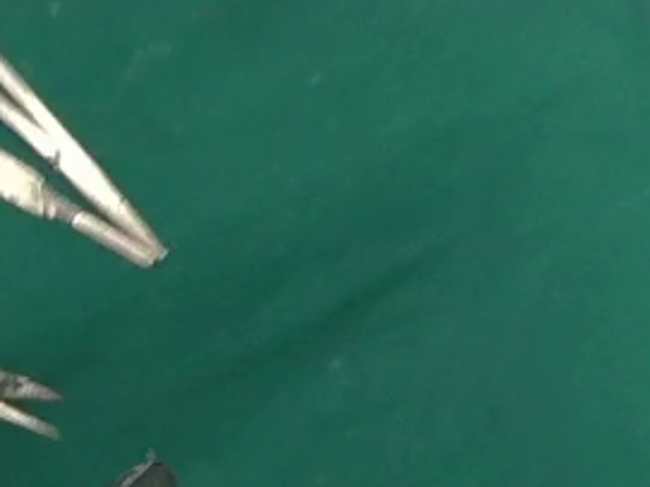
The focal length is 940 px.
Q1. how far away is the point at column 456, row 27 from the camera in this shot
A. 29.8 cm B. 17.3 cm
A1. A.

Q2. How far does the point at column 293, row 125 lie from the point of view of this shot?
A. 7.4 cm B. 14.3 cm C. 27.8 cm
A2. C.

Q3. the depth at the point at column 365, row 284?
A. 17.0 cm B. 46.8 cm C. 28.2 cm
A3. C.

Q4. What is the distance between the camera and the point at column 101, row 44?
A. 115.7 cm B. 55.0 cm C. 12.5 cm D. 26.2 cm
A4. D.

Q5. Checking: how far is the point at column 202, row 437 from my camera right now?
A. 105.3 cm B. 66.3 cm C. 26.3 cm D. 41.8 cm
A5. C.

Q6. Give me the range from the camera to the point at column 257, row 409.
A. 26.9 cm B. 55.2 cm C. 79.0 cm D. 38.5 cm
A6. A.

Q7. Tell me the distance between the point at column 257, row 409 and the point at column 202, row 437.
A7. 1.7 cm

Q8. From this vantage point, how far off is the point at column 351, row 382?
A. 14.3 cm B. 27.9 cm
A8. B.

